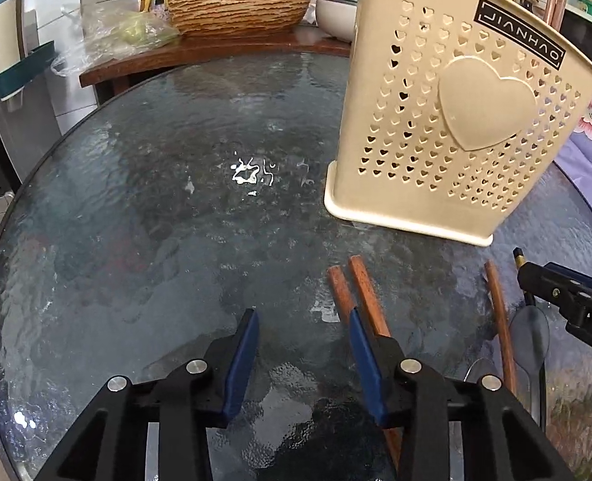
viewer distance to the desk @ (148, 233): 6 inches.
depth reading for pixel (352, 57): 4 inches.
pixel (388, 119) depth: 5 inches.
